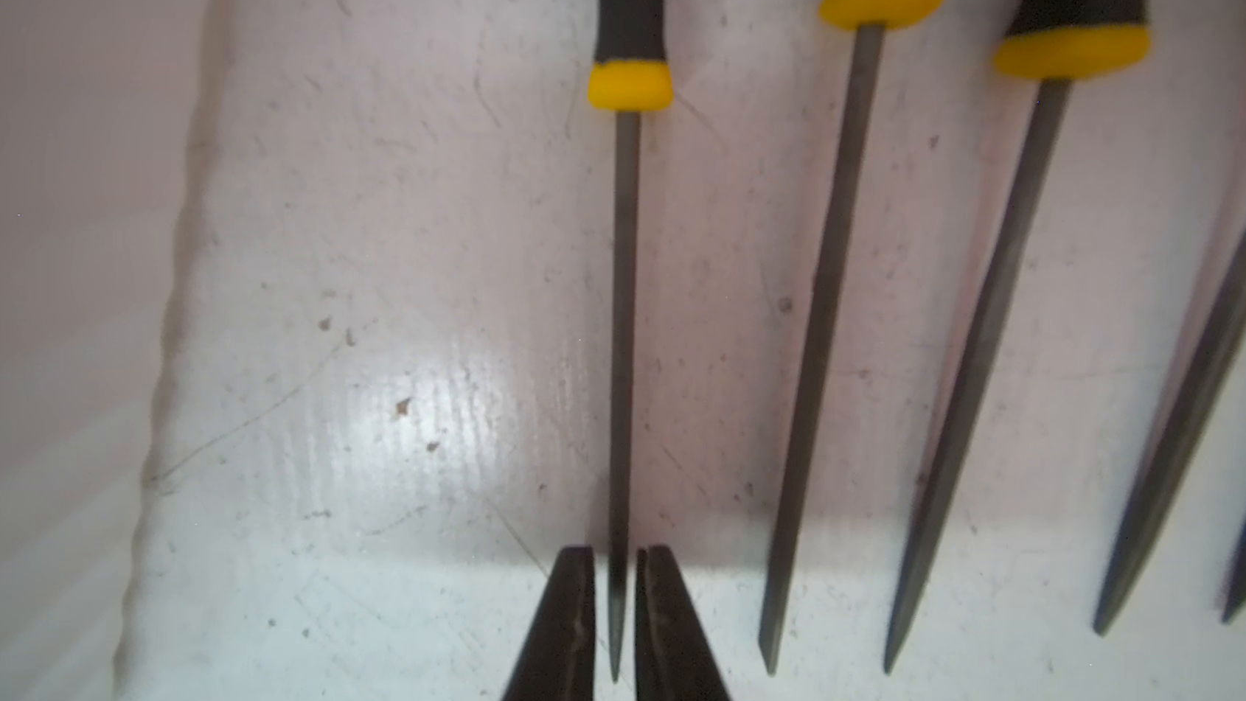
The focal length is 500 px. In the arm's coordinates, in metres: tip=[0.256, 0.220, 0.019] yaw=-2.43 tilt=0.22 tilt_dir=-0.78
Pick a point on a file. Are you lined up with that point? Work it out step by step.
File: pixel (622, 312)
Where the gripper would land: (628, 545)
Offset right in the picture ≈ -0.001 m
Offset up in the picture ≈ 0.047 m
Picture right, in the arm's axes = (cos(yaw), sin(yaw)) = (cos(-2.43), sin(-2.43)) = (-0.757, -0.653)
Picture up, in the arm's axes = (-sin(yaw), cos(yaw)) = (0.653, -0.757)
Move = offset right × picture right + offset up × picture up = -0.001 × (-0.757, -0.653) + 0.047 × (0.653, -0.757) = (0.031, -0.035) m
Target = tip + move = (0.256, 0.220) + (0.031, -0.035) = (0.287, 0.185) m
Distance to move = √(0.031² + (-0.035)²) = 0.047 m
Lined up (within 0.02 m)? 0.047 ≥ 0.02, so no
